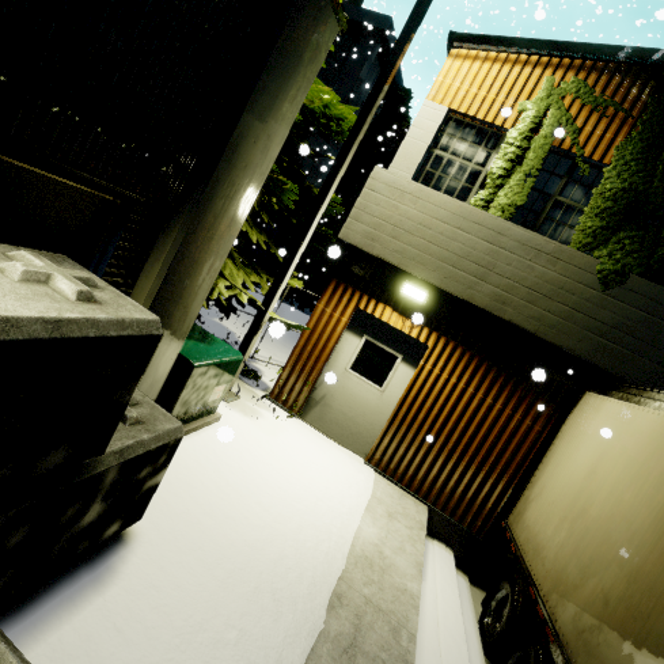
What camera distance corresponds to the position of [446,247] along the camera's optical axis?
306 inches

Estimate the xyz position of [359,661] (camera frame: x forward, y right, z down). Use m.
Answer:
(4.12, 0.21, 2.89)

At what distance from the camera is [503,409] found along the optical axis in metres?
7.82

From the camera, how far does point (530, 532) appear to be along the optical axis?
6.63 m

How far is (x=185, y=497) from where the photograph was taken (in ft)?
15.0

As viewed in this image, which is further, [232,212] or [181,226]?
[232,212]

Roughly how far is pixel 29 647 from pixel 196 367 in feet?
9.56

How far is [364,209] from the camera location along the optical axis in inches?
318

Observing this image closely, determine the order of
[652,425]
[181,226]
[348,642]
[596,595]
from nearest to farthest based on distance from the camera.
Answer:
[181,226], [348,642], [596,595], [652,425]

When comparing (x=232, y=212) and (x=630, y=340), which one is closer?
(x=232, y=212)

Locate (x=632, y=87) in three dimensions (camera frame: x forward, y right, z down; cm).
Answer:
(721, 483, -400)

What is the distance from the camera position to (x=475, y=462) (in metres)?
7.95

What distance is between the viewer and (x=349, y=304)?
8403 millimetres

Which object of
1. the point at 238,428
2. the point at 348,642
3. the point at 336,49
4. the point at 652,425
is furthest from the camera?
the point at 336,49

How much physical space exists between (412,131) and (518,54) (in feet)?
6.97

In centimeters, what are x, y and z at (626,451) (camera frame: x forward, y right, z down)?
(536, 330, 132)

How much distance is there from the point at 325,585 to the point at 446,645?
5.83 ft

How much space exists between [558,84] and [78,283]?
8.39 meters

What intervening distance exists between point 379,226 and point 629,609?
19.8ft

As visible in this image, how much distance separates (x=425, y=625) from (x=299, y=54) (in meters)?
6.38

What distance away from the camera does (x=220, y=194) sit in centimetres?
401

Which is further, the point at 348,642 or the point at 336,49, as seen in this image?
the point at 336,49

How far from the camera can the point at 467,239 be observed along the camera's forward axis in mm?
7680
